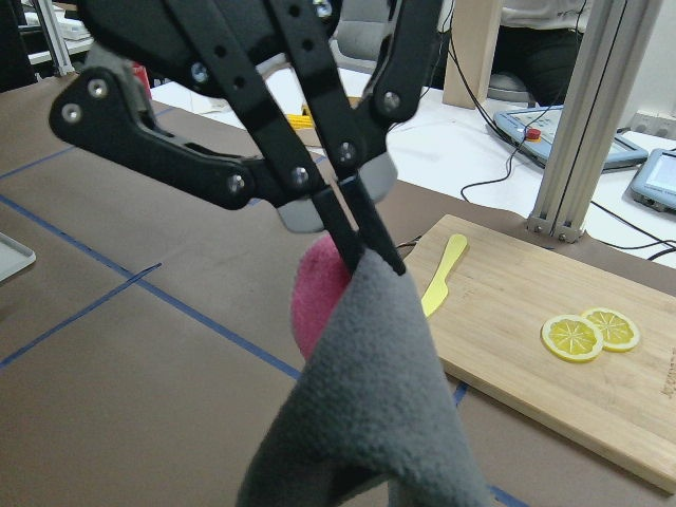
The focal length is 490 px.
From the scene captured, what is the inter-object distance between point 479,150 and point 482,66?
0.959ft

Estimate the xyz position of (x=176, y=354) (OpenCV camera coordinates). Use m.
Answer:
(-0.169, 0.107, 0.508)

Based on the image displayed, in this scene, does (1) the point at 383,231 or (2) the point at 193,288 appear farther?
(2) the point at 193,288

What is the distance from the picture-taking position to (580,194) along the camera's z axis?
61.2 centimetres

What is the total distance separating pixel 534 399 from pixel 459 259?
204mm

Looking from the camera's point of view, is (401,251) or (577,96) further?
(401,251)

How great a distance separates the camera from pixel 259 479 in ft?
0.57

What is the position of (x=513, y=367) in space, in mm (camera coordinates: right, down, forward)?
(170, 112, 475)

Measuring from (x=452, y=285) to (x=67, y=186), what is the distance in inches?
24.59

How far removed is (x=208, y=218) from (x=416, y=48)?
0.56 m

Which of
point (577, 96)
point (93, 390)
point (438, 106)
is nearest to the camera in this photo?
point (93, 390)

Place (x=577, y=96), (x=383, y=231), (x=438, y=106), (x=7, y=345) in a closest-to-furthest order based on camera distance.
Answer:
(x=383, y=231), (x=7, y=345), (x=577, y=96), (x=438, y=106)

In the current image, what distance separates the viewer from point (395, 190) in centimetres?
76.7

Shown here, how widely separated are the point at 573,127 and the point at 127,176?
2.190ft

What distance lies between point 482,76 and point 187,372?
3.662 ft

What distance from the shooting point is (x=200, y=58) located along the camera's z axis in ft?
0.57

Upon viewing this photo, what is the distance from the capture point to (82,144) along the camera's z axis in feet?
0.58

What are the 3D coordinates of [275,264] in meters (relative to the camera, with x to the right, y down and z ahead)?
(-0.082, 0.016, 0.624)

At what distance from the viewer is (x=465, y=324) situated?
0.52 meters

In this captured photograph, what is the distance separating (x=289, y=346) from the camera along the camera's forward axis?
0.52 meters

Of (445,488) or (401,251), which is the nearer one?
(445,488)

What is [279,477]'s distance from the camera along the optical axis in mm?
170

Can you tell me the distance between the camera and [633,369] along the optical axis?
472 mm
